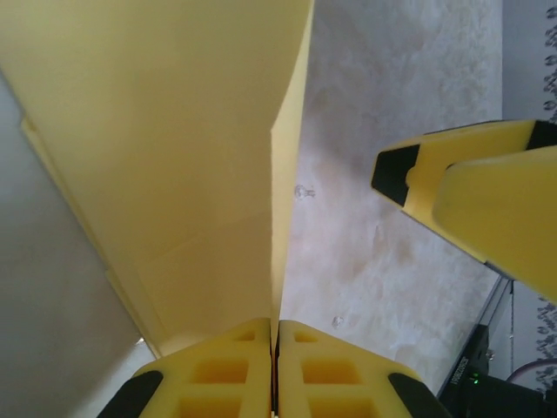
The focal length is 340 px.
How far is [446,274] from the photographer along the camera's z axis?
0.301 metres

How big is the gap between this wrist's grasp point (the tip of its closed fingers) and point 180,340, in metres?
0.033

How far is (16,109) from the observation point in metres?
0.073

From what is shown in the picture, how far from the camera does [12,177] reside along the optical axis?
0.242 ft

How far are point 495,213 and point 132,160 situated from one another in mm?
89

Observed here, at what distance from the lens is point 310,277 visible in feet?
0.506

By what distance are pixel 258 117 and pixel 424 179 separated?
6.6cm

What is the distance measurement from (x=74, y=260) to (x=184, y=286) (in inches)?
1.31

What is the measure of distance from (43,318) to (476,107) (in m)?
0.402

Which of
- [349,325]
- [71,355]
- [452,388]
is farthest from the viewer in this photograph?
[452,388]

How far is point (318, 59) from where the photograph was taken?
152 mm

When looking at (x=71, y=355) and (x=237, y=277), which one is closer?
(x=71, y=355)

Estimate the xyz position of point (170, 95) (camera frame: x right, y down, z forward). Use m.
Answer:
(-0.030, -0.035, 0.101)

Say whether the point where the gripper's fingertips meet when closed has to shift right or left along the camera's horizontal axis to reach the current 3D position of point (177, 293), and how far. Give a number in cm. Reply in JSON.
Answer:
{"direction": "left", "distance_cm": 3.0}

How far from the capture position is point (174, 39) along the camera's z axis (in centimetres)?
10.2

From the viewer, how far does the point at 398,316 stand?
0.745 ft

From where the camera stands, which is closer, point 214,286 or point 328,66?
point 214,286

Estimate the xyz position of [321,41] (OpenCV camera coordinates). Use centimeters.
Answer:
(2.2, -7.6, 15.2)

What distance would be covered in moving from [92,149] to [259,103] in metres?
0.060

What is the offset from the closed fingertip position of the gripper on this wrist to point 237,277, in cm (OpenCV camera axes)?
(-1.3, -1.2, 2.4)

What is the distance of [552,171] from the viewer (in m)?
0.065

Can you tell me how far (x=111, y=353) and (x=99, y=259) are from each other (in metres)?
0.026

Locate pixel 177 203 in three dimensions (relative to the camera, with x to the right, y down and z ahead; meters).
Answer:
(-0.029, -0.003, 0.104)

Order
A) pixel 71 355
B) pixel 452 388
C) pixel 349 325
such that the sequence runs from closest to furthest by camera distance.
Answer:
pixel 71 355
pixel 349 325
pixel 452 388

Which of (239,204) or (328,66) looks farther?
(328,66)

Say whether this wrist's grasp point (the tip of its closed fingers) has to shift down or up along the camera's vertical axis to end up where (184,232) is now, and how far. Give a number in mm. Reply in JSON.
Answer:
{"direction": "up", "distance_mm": 28}

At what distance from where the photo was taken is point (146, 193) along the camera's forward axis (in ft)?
0.318
